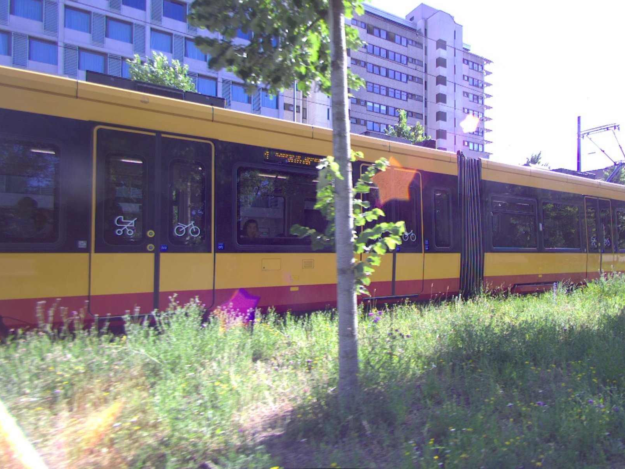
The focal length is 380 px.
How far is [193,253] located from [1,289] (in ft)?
6.93

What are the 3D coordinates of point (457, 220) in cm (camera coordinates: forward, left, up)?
(831, -320, 30)

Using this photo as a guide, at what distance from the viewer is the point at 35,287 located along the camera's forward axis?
4693 millimetres

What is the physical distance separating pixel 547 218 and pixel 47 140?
11.6 metres

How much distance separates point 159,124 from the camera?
543cm

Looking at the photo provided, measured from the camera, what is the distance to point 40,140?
191 inches

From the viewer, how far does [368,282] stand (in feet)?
10.4

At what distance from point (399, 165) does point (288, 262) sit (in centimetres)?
298

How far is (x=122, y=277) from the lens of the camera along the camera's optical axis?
5090 mm

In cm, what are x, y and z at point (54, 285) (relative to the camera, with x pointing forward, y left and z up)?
(478, 308, -58)

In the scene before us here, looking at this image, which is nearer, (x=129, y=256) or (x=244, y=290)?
(x=129, y=256)

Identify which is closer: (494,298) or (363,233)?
(363,233)

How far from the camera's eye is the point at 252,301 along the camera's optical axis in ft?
19.4

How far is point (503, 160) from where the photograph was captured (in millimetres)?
8998

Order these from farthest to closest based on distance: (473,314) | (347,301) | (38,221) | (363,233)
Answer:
(347,301), (473,314), (38,221), (363,233)

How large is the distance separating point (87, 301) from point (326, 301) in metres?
3.48

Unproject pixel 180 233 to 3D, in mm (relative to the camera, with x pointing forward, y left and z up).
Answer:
(5563, 1858, 20)

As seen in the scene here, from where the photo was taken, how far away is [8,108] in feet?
15.4

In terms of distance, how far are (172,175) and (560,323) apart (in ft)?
20.3

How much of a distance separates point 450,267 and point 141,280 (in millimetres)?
5988

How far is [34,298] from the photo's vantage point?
4.67 m

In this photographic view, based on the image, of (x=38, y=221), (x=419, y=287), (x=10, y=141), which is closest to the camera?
(x=10, y=141)
